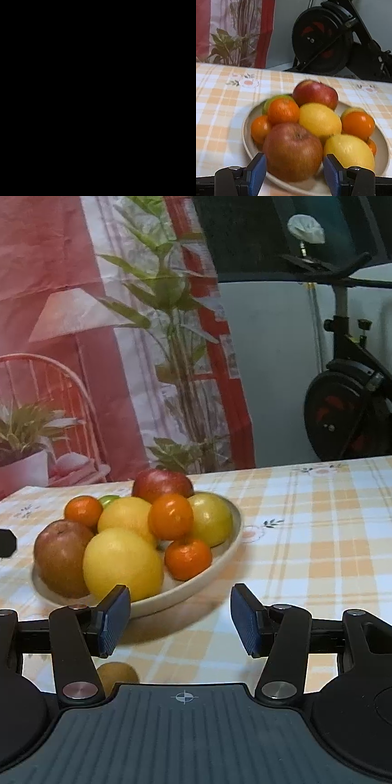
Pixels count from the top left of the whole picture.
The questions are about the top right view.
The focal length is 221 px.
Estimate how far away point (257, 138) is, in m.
0.26
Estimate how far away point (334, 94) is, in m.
0.32
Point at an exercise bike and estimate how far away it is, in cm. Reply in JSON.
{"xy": [357, 39], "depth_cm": 128.3}
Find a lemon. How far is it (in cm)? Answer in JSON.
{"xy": [348, 151], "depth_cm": 21.9}
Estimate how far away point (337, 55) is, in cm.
134.8
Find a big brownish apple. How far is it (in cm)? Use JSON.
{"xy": [292, 151], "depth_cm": 21.2}
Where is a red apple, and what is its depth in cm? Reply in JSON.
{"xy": [315, 95], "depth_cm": 30.4}
